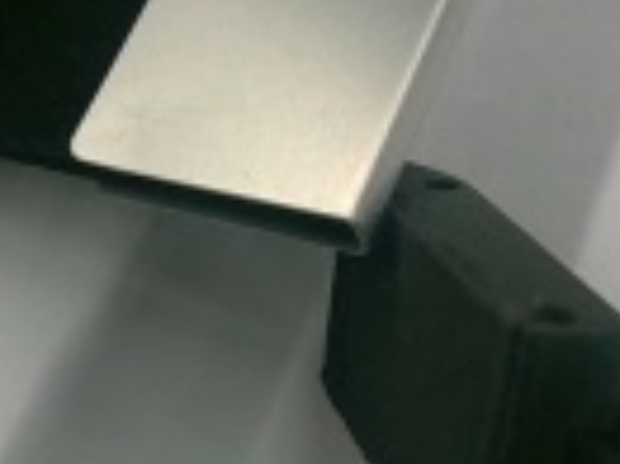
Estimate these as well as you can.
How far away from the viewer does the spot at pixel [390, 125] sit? 8.8cm
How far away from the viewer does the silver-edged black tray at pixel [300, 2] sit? 9.8cm
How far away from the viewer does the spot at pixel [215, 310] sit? 11.6cm
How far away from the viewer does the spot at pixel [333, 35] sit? 9.6cm
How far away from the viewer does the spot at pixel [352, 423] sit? 10.5cm
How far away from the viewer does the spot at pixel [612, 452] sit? 7.8cm
